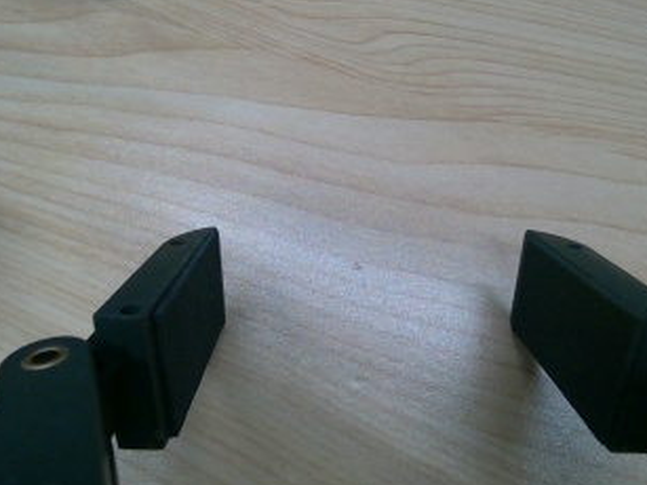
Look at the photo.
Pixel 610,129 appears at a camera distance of 13.2cm.
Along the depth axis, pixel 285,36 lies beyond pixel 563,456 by 6.2cm.
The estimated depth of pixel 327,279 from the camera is 11.0cm.
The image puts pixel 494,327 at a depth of 10.3cm.
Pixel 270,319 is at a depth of 10.5cm.
